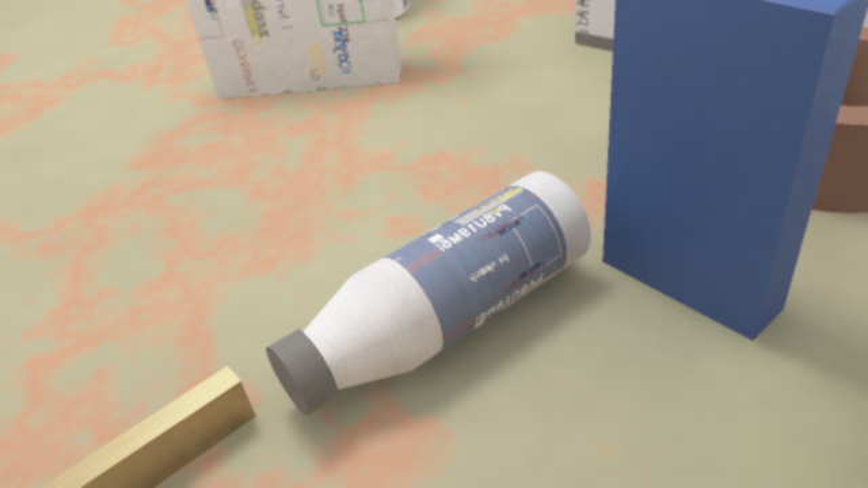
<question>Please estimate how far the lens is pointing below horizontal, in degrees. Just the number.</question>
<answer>39</answer>
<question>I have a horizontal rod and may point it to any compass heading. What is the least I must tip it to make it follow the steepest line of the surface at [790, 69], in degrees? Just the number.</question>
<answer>90</answer>
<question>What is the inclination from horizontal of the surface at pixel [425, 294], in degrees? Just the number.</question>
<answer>42</answer>
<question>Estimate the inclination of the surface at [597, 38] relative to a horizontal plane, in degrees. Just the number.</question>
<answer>90</answer>
